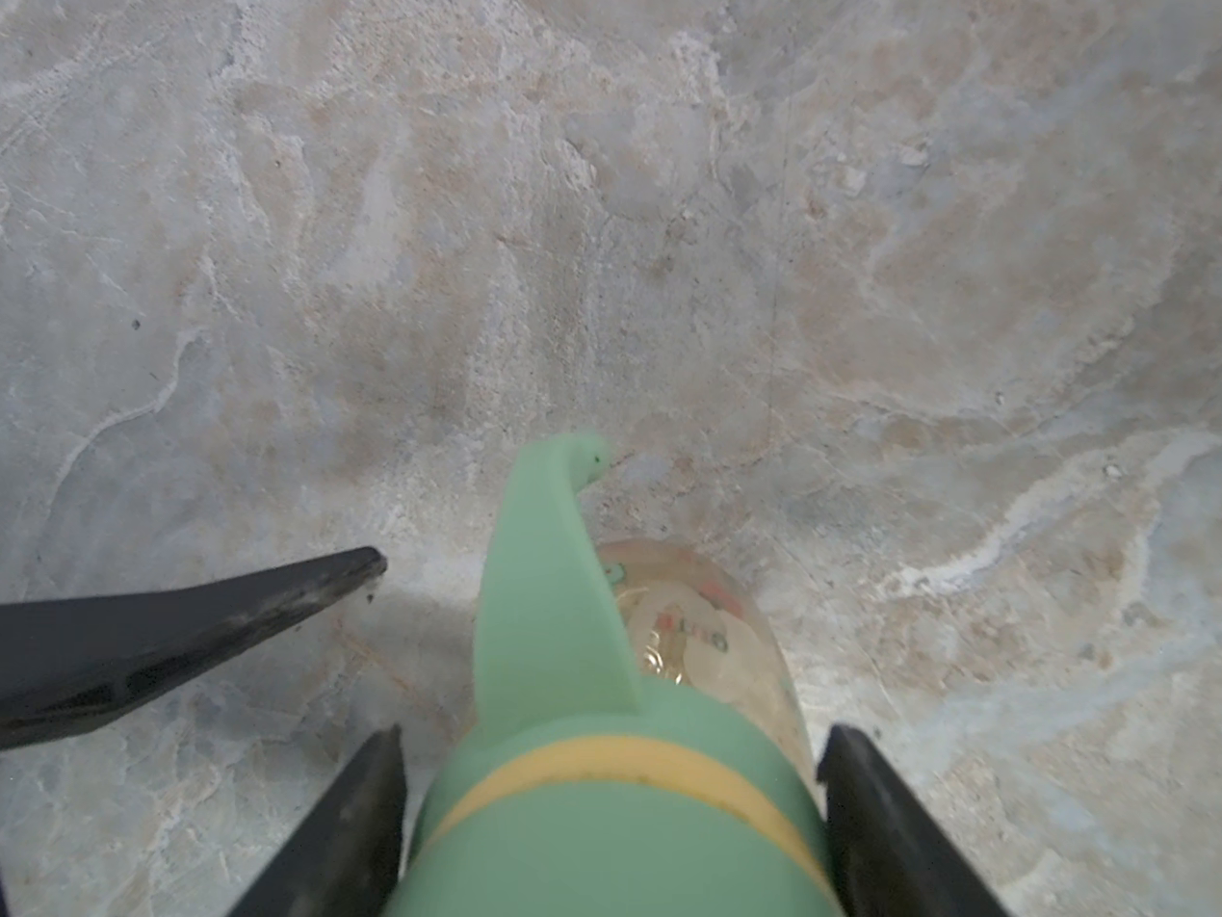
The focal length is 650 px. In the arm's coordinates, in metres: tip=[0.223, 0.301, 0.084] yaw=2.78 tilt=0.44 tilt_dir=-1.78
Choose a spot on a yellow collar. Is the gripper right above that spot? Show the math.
Yellow collar: at (628, 767)
Going straight down, the gripper lands at: (658, 593)
Offset right in the picture ≈ 0.001 m
Offset up in the picture ≈ 0.013 m (measured in the arm's xy plane; from this camera angle, the point appears below the landing spot)
Picture right, in the arm's axes = (cos(yaw), sin(yaw)) = (cos(2.78), sin(2.78)) = (-0.935, 0.354)
Picture up, in the arm's axes = (-sin(yaw), cos(yaw)) = (-0.354, -0.935)
Move = offset right × picture right + offset up × picture up = 0.001 × (-0.935, 0.354) + 0.013 × (-0.354, -0.935) = (-0.006, -0.012) m
Goal = tip + move = (0.223, 0.301) + (-0.006, -0.012) = (0.217, 0.289) m
Length of the move = √((-0.006)² + (-0.012)²) = 0.013 m
Lined up (within 0.02 m)? 0.013 < 0.02, so yes
